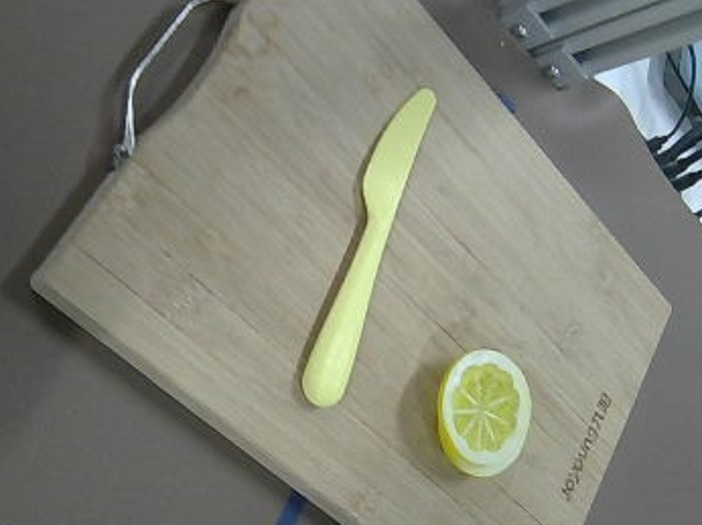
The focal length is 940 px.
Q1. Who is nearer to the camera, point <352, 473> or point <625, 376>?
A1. point <352, 473>

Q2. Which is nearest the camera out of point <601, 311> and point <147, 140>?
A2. point <147, 140>

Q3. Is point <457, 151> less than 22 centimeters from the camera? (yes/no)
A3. No.

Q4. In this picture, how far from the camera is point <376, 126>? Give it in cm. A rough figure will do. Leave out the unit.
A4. 47

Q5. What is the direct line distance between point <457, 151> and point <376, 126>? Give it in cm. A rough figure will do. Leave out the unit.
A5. 6

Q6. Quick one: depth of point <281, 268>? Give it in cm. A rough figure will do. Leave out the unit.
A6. 43

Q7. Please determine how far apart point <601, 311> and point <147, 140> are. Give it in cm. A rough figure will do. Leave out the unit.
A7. 30

